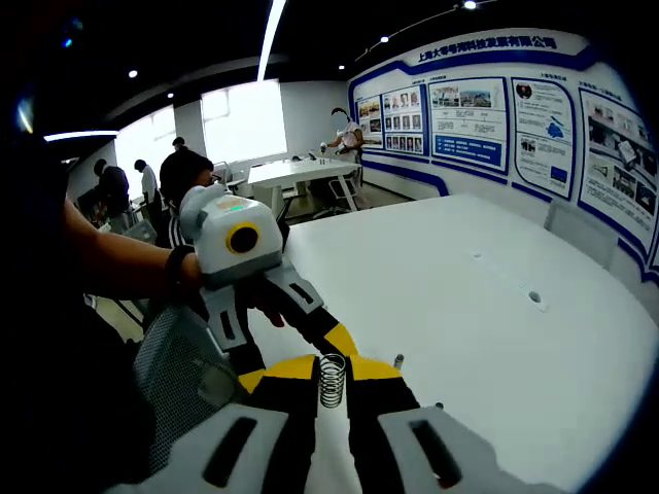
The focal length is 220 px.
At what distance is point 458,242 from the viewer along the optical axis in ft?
1.934

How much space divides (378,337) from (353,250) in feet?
0.977

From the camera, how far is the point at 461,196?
102.0 centimetres

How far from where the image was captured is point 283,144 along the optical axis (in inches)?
157.11

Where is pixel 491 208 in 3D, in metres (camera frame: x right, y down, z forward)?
(0.782, -0.226, 0.851)

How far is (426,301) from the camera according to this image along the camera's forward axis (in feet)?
1.310

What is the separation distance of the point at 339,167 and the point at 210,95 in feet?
11.465

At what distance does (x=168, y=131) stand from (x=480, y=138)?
5.250m

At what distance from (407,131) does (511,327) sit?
330.1 centimetres

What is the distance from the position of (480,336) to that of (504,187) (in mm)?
2201

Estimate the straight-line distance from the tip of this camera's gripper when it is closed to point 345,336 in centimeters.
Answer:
3.4

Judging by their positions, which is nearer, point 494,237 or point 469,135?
point 494,237

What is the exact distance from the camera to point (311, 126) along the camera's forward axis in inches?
156.77

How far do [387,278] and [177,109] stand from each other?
5.004 m

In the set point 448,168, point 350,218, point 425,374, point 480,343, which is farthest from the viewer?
point 448,168

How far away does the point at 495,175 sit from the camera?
5.610 feet

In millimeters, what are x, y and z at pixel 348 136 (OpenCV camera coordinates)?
(183, -1433, 2365)

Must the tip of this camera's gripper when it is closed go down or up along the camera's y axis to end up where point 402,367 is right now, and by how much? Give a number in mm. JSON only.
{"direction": "down", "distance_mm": 109}

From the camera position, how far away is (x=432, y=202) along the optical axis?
3.048 ft

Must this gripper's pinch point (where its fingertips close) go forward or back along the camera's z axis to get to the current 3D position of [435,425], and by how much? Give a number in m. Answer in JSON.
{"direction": "back", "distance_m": 0.082}

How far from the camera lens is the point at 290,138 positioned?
3981 mm

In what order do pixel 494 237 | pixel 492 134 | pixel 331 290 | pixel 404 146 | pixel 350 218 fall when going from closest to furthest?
1. pixel 331 290
2. pixel 494 237
3. pixel 350 218
4. pixel 492 134
5. pixel 404 146

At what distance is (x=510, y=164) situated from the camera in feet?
4.865

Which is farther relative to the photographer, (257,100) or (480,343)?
(257,100)

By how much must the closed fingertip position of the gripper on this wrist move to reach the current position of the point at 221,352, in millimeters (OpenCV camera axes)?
(-85, 10, 5)

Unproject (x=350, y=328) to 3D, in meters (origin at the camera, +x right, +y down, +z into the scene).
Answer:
(0.030, 0.131, 0.363)
